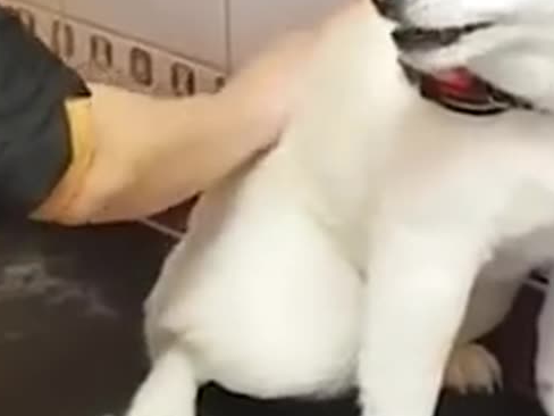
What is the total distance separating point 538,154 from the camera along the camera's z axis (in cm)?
110

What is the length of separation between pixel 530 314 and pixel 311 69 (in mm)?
206

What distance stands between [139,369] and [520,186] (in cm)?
36

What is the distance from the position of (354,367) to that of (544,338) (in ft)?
0.34

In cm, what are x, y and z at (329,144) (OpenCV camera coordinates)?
(3, -3, 122)

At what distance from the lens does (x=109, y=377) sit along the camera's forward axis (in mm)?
1375

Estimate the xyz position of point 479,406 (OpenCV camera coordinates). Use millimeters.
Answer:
(115, 113, 1328)

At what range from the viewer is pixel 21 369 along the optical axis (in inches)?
54.7

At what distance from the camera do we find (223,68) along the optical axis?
1.50m

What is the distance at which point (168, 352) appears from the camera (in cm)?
131

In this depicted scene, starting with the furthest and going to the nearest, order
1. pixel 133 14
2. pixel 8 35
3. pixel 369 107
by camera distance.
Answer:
pixel 133 14
pixel 369 107
pixel 8 35

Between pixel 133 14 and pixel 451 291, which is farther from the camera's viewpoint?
pixel 133 14

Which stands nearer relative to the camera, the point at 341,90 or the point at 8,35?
the point at 8,35

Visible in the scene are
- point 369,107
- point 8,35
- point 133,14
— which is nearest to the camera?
point 8,35

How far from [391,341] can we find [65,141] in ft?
0.71

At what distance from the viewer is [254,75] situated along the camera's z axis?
4.13 ft

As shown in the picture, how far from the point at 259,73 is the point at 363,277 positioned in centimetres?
12

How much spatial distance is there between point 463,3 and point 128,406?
41 centimetres

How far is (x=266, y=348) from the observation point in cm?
126

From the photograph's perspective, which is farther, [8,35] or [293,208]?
[293,208]

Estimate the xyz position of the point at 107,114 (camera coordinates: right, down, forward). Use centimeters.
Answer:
(-8, -4, 106)

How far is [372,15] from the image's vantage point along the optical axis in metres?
1.21

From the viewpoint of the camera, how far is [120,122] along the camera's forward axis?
1073 mm
